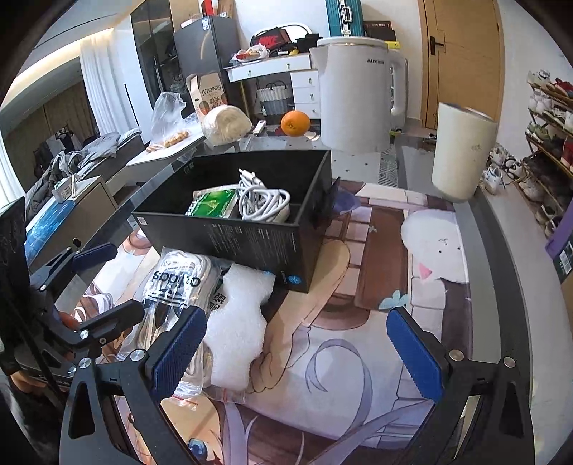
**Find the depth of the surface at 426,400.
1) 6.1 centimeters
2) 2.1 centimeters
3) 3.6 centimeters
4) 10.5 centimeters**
4) 10.5 centimeters

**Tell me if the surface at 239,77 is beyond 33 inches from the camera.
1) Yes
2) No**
1) Yes

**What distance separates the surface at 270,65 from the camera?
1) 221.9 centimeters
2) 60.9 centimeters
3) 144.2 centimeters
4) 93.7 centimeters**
3) 144.2 centimeters

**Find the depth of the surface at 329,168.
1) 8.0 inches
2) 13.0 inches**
1) 8.0 inches

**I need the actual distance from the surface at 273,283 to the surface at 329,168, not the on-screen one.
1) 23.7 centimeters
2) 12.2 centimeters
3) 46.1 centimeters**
2) 12.2 centimeters

